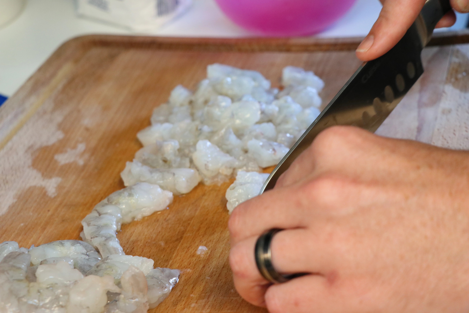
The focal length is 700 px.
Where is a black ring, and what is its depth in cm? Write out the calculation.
Pixel: (267, 259)
Edges: (260, 235), (278, 283)
Apparent size = √((278 - 260)² + (283 - 235)²) = 51 px
True size ≈ 2.0 cm
Distance = focal length × true size / apparent size = 700 × 2.0 / 51 = 27.5 cm
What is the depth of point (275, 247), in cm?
27.3
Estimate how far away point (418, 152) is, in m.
0.281
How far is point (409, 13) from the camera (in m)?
0.356
